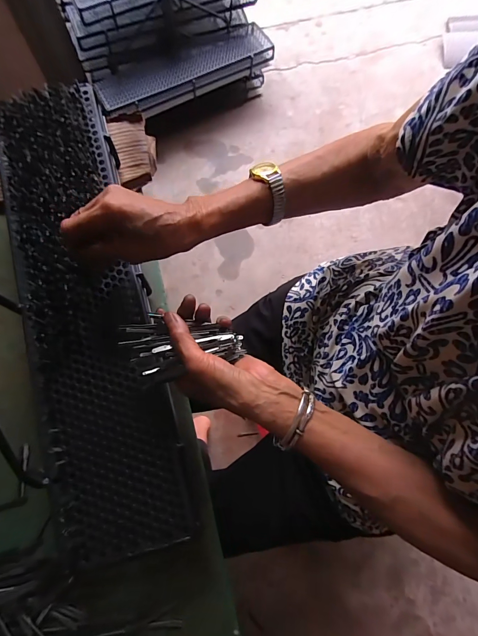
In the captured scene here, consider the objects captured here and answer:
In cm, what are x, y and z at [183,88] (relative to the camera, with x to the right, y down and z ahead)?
(-19.5, -75.9, 117.9)

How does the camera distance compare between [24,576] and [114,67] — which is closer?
[24,576]

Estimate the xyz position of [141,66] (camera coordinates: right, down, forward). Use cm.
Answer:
(-37.9, -94.2, 133.2)

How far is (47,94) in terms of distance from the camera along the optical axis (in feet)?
1.513

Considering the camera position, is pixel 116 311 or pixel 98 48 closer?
pixel 116 311

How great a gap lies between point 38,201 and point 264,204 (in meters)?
0.276

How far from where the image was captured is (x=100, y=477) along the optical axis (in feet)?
1.071

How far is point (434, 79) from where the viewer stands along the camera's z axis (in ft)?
4.644

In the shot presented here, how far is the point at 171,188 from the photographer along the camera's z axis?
1242mm

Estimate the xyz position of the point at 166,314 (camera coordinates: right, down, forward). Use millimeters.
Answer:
(-72, -1, 317)

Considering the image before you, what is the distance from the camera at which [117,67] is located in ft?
4.253

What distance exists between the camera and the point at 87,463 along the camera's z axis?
12.96 inches

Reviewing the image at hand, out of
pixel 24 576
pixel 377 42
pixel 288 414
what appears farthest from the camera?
pixel 377 42

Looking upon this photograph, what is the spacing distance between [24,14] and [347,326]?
137.2 cm

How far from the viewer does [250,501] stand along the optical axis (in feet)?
1.662

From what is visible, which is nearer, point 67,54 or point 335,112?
point 67,54

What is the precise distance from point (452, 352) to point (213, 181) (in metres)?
1.181

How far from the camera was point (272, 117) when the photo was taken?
134.5cm

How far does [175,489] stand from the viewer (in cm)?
32.4

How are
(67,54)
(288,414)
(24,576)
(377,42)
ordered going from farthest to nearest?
(377,42)
(67,54)
(24,576)
(288,414)

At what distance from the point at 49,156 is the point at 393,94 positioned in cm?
144.9

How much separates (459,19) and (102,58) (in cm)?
141.6

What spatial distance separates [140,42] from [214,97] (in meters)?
0.307
